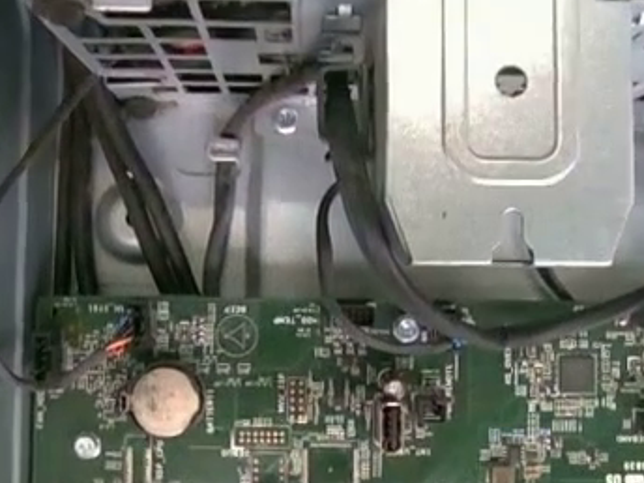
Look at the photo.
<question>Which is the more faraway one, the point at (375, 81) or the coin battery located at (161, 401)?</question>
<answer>coin battery located at (161, 401)</answer>
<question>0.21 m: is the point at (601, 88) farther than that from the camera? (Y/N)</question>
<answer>N</answer>
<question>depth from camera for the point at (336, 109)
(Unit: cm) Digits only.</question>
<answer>16.2</answer>
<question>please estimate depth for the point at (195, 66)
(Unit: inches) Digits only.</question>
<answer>7.9</answer>
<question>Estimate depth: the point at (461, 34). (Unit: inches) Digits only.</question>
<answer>5.7</answer>
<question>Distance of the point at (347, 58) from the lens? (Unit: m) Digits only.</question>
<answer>0.173</answer>
